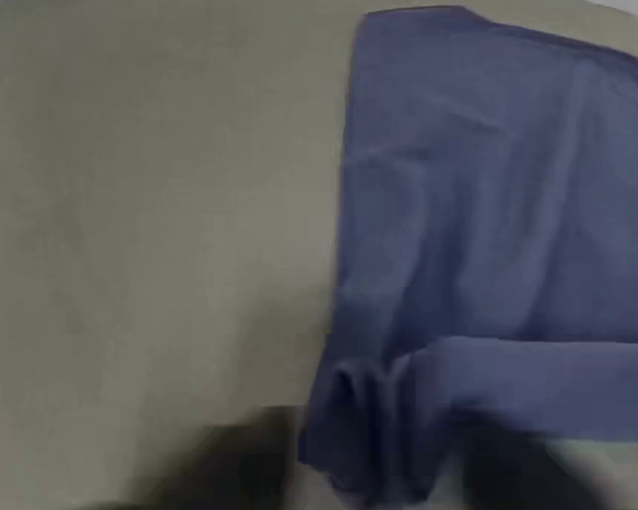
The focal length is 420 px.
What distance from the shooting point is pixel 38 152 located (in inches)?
10.74

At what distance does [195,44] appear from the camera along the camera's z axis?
14.77 inches

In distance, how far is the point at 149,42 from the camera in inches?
15.15

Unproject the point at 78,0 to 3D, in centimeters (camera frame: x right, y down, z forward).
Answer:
(-38.9, -38.4, 51.2)

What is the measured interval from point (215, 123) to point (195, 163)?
0.151ft

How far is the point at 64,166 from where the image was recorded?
0.261 m

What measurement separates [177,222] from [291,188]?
70mm

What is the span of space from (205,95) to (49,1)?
1.713 ft

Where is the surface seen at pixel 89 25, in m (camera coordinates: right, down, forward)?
(-0.298, -0.279, 0.430)

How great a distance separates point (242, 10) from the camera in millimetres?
443

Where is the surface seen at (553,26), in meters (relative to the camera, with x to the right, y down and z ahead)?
(0.349, -0.355, 0.511)

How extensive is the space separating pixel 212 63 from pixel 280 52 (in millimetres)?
65

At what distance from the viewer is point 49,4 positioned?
20.24 inches

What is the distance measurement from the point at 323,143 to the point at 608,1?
40.51 inches

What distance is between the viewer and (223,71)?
1.112 feet

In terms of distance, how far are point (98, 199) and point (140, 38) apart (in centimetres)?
25.6

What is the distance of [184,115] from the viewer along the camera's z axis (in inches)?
11.63

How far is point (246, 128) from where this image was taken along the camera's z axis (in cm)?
28.5
